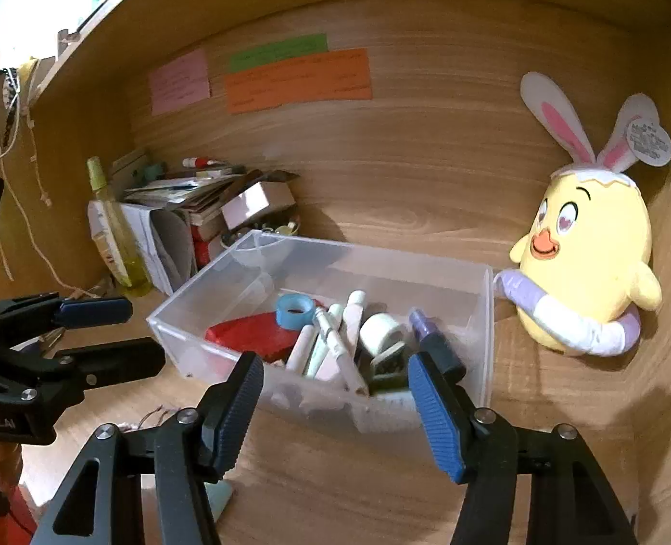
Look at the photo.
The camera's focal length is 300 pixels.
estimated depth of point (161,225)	323 mm.
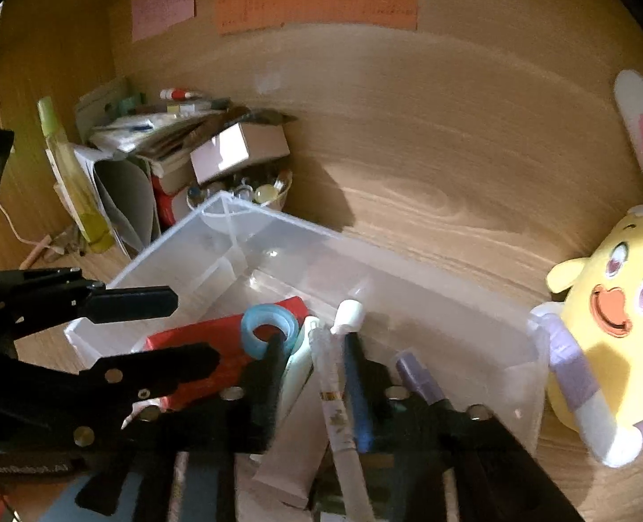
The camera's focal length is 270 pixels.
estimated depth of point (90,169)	180 mm.
